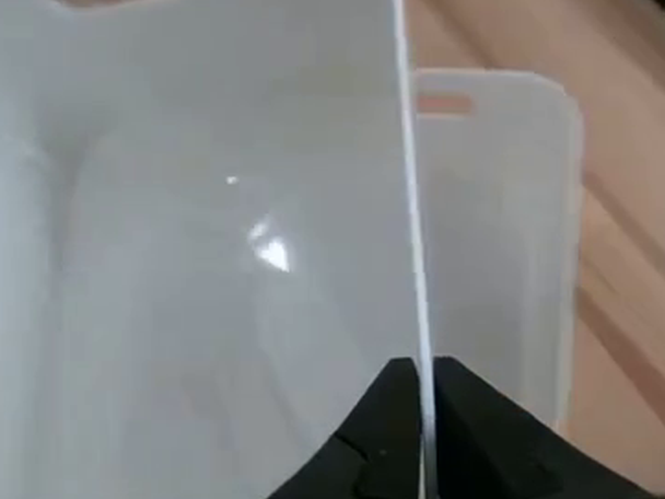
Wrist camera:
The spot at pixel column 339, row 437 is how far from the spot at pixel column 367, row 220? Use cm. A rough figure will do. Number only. 18
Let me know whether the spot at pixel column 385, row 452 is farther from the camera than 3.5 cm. Yes
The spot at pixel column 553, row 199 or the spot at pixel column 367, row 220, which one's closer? spot at pixel column 367, row 220
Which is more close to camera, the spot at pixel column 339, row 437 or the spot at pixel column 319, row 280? spot at pixel column 339, row 437
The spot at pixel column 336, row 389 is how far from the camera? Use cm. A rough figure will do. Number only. 24
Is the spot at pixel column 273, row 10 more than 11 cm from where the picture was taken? Yes
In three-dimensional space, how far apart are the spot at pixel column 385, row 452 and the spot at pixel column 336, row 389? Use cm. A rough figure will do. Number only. 17
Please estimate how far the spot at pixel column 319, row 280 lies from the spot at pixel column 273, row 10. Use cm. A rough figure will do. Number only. 10
